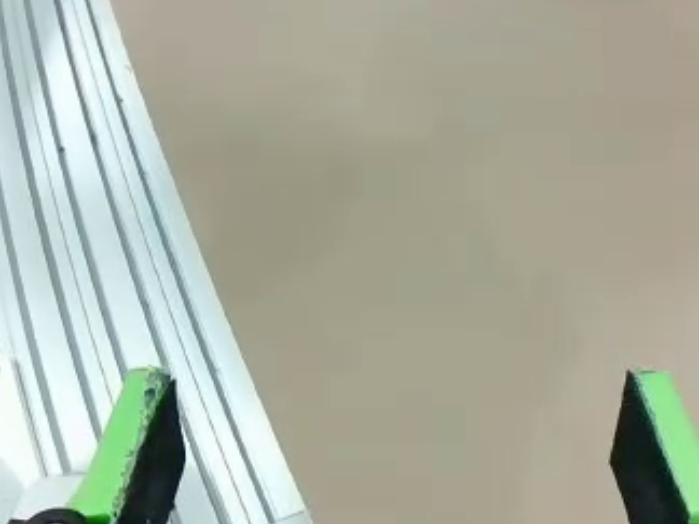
<question>Find the distance between the spot at [221, 89] and the camera. In inches, please.</question>
<answer>18.4 inches.</answer>
<question>How far does the camera sit from the spot at [555, 20]? In inches, please.</question>
<answer>19.7 inches.</answer>
<question>Between the spot at [279, 108] and the spot at [559, 348], how far is it? In inches, please.</question>
<answer>8.4 inches.</answer>
<question>If I'm looking through this camera, how far away is the spot at [279, 108]? In inches, please.</question>
<answer>18.1 inches.</answer>
<question>Determine the distance from the spot at [555, 20] to the spot at [549, 67]. In inches, please.</question>
<answer>1.8 inches.</answer>
<question>Work out how far the spot at [329, 139] is from the camera's viewpoint. In inches, please.</question>
<answer>17.7 inches.</answer>
